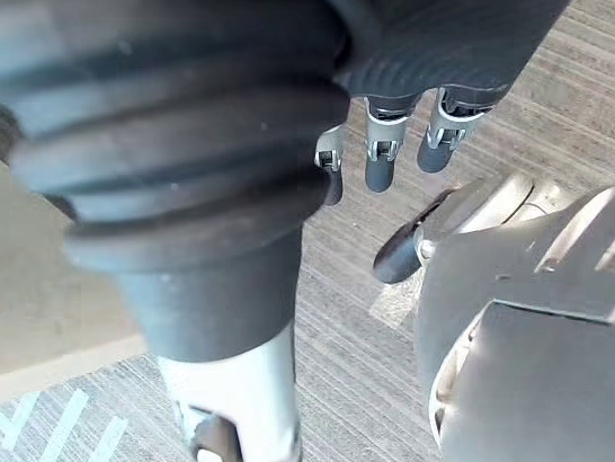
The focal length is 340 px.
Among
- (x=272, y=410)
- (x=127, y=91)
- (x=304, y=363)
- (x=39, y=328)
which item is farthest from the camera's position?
(x=304, y=363)

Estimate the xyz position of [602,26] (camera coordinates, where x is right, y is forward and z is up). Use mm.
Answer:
(456, 550, 317)

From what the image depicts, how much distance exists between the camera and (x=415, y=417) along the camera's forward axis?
23.84 inches

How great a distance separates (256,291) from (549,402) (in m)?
0.069

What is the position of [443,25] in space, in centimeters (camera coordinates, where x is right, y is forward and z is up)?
(3.0, 7.9, 4.6)

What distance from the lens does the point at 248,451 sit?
75 millimetres

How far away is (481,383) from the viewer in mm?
95

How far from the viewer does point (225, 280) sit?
0.059 metres

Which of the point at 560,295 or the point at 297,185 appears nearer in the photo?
the point at 297,185

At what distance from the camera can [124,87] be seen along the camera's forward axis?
41mm

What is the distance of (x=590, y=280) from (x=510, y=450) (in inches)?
1.72

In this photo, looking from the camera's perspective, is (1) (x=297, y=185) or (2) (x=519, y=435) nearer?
(1) (x=297, y=185)

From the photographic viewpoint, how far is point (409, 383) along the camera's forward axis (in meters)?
0.609

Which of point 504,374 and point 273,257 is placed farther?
point 504,374

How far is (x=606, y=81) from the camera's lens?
0.549 meters

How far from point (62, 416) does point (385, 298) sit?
85.1 centimetres

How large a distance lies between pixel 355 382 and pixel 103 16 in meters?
0.677

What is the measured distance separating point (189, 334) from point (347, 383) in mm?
637

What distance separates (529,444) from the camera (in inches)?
2.95

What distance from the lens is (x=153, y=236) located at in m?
0.048

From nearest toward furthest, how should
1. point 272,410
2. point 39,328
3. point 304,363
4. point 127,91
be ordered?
point 127,91, point 272,410, point 39,328, point 304,363

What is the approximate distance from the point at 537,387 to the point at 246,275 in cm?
7.2

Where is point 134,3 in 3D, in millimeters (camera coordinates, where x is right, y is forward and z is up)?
(-19, 37, 25)
